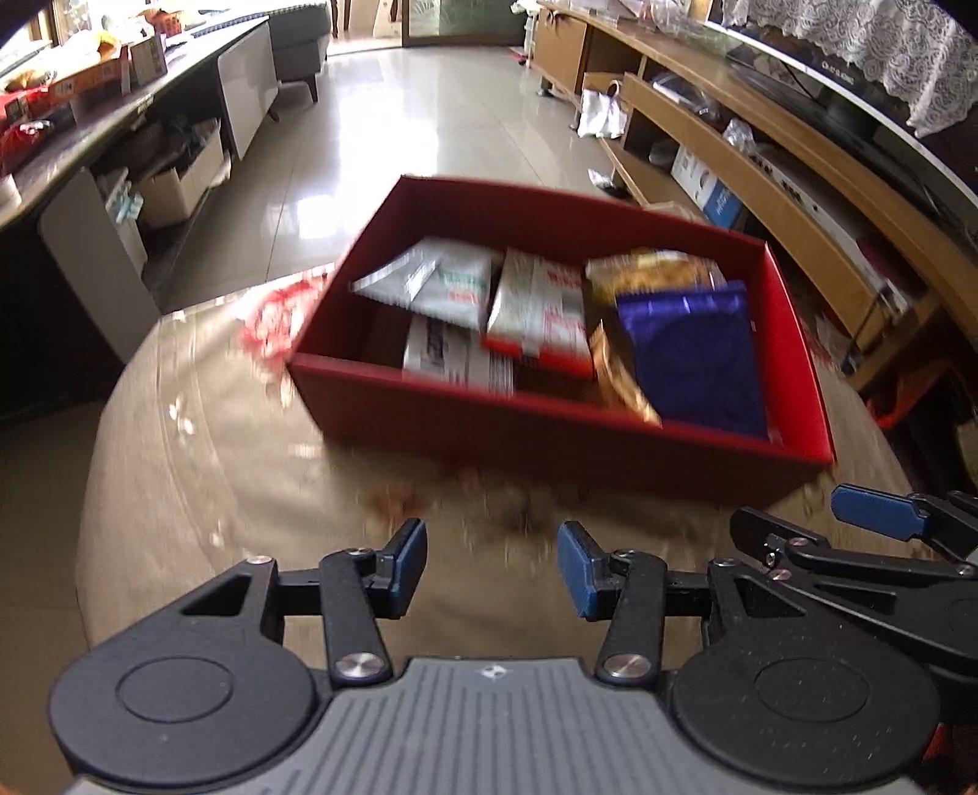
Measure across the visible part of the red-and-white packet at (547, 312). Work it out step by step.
Physical size ≈ 5.5 cm
Opposite edges: (494, 299), (585, 322)
Size in pixels = √((585 - 494)² + (322 - 299)²) = 94 px
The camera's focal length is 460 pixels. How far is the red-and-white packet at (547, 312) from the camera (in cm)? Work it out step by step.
Depth = focal length · physical size / size in pixels = 460 · 5.5 / 94 = 26.9 cm
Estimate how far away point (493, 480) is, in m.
0.24
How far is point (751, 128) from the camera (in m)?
0.46
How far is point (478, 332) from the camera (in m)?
0.24
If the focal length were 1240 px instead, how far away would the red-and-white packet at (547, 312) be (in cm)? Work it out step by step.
Depth = focal length · physical size / size in pixels = 1240 · 5.5 / 94 = 72.6 cm
